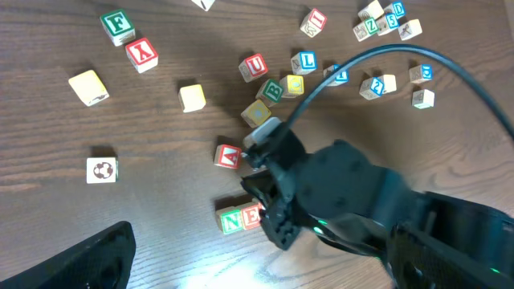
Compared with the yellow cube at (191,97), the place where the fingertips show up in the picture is lower.
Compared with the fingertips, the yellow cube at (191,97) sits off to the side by 9.4cm left.
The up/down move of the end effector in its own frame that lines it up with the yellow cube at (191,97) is 2.8cm down.
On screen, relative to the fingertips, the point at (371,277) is lower.
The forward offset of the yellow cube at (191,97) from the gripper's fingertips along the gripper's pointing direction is 28.3cm.
